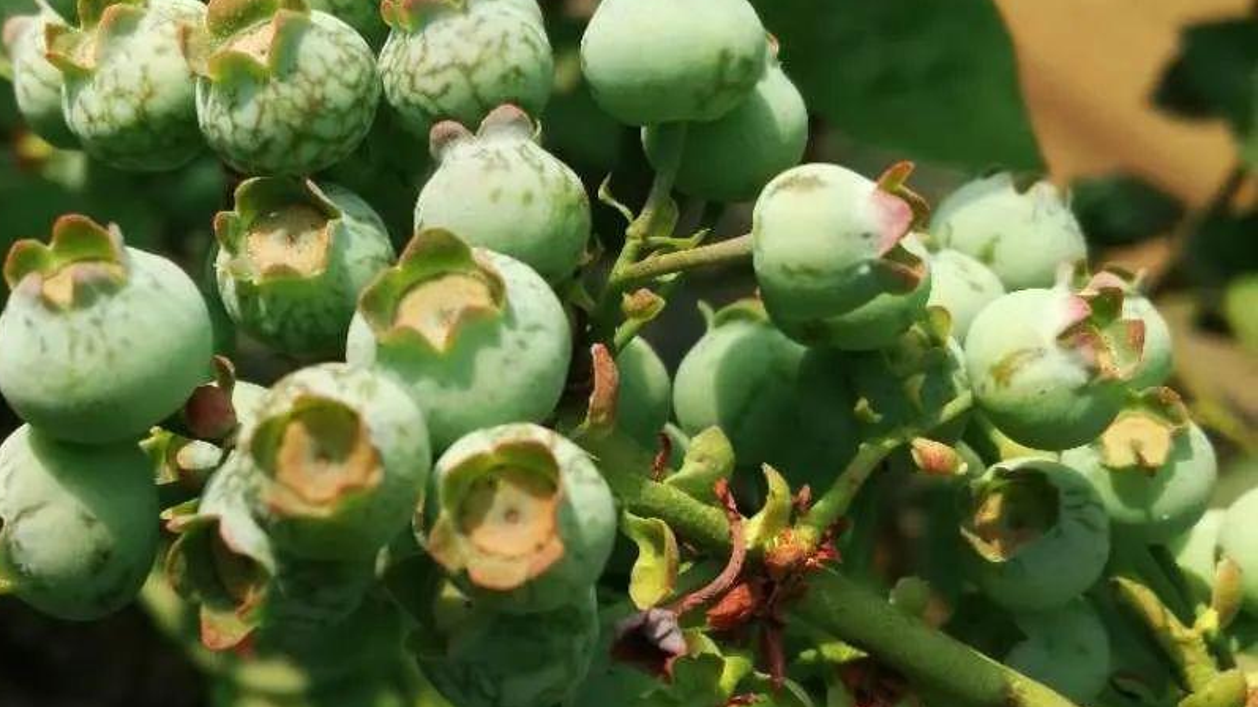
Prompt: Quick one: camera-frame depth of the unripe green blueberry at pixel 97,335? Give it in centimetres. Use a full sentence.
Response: The unripe green blueberry at pixel 97,335 appears at a camera distance of 17 centimetres.

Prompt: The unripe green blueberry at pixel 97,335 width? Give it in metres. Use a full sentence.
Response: The true width of the unripe green blueberry at pixel 97,335 is 0.01 metres.

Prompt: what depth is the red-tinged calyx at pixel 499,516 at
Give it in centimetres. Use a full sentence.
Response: The red-tinged calyx at pixel 499,516 appears at a camera distance of 16 centimetres.

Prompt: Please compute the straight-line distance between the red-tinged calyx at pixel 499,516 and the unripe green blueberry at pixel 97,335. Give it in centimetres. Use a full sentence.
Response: The actual distance between the red-tinged calyx at pixel 499,516 and the unripe green blueberry at pixel 97,335 is close to 2 centimetres.

